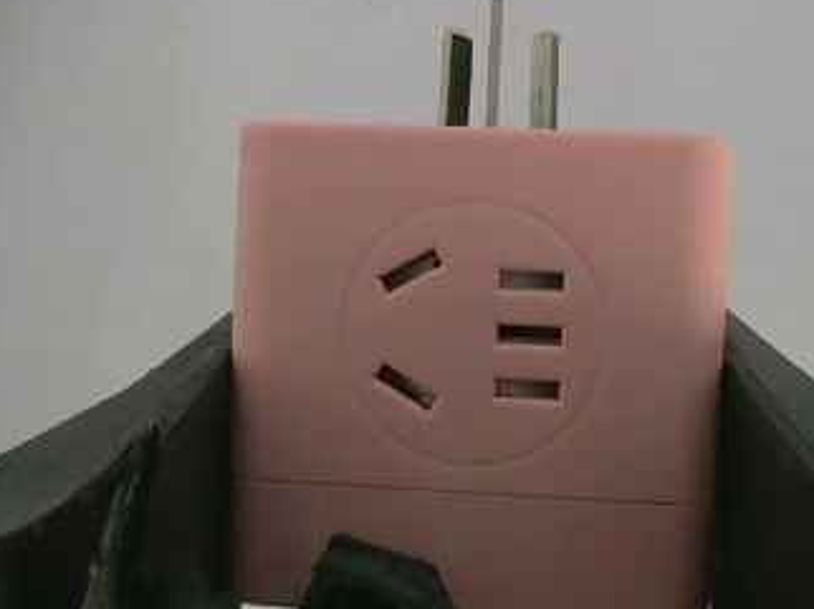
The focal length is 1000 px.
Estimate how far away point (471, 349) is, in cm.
11.5
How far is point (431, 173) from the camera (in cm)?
11.6
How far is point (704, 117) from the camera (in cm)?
85.1
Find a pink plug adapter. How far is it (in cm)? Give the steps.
Location: (481, 322)
Endpoints: (236, 316), (721, 338)
Span in the image = sqrt((721 - 236)^2 + (338 - 316)^2) = 485 px
Real span: about 5.7 cm
Distance from the camera = focal length * real span / span in the image = 1000 * 5.7 / 485 = 11.8 cm
